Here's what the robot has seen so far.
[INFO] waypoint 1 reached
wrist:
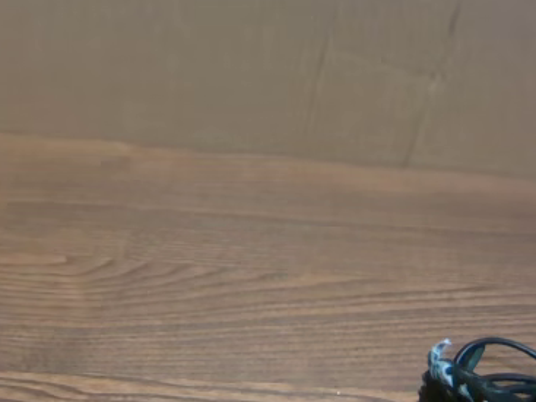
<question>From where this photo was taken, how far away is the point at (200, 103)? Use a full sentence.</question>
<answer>The point at (200, 103) is at a depth of 600 millimeters.</answer>
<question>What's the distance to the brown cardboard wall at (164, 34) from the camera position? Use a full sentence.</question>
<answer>In camera coordinates, the brown cardboard wall at (164, 34) has a depth of 555 millimeters.</answer>
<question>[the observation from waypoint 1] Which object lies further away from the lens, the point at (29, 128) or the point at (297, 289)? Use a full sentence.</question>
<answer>Measured from the camera, the farther of the point at (29, 128) and the point at (297, 289) is the point at (29, 128).</answer>
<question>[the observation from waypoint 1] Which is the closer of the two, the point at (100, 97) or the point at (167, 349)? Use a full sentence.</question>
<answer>For the point at (100, 97) versus the point at (167, 349), closer to the camera is the point at (167, 349).</answer>
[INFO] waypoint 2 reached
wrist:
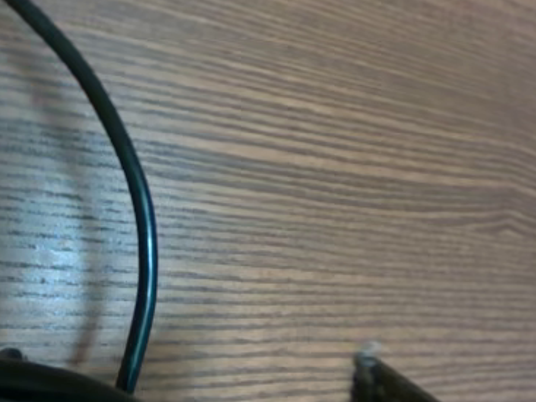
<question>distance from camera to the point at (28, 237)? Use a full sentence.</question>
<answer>From the lens, the point at (28, 237) is about 130 millimeters away.</answer>
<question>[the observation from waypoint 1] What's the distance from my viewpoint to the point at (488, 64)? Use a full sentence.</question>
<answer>The camera is separated from the point at (488, 64) by 634 millimeters.</answer>
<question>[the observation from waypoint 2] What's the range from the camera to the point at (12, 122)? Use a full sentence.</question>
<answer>The distance between the lens and the point at (12, 122) is 132 millimeters.</answer>
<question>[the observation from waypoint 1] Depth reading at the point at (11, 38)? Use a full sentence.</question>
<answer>The estimated depth of the point at (11, 38) from the camera is 528 millimeters.</answer>
